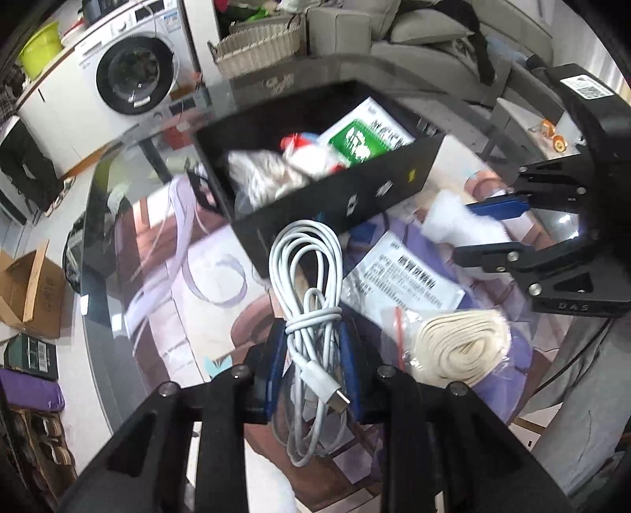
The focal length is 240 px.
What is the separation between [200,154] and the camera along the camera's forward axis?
0.475ft

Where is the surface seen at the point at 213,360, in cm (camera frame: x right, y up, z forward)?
(-7.2, -7.0, 15.2)

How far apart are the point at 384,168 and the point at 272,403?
148mm

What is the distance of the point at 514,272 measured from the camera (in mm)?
111

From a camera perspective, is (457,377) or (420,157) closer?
(457,377)

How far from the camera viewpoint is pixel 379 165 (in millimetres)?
143

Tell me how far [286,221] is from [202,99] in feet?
1.402

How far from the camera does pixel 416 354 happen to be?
0.139m

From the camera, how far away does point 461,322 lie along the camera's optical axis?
0.473 ft

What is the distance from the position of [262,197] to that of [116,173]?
416 mm

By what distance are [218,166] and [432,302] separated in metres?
0.205

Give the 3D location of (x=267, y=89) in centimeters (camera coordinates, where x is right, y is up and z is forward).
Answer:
(-8.7, 32.4, 36.6)

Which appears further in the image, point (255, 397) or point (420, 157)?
point (420, 157)

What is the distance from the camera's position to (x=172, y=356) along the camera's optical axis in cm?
15.2

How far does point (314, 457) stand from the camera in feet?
0.399

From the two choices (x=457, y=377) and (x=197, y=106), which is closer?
(x=457, y=377)

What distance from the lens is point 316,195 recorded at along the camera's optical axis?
0.439 ft
